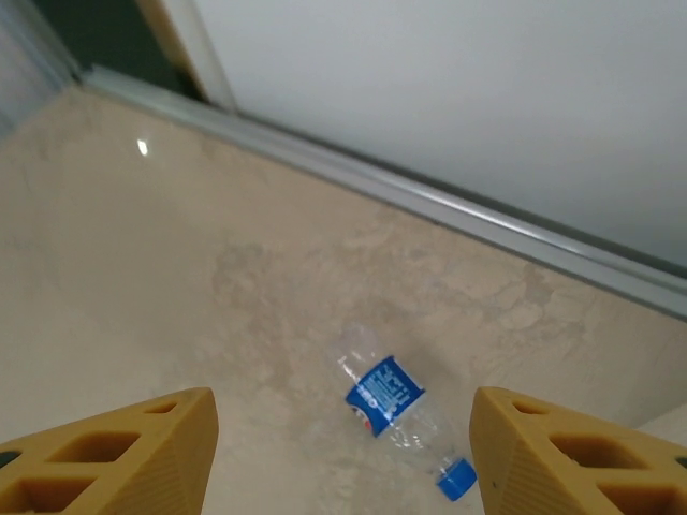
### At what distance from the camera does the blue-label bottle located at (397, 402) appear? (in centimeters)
33.2

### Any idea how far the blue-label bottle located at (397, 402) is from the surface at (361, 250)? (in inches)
7.4

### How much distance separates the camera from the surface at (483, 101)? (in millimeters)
440

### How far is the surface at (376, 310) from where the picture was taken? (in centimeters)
43.5

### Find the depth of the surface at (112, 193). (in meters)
0.566

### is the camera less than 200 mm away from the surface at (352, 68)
No.

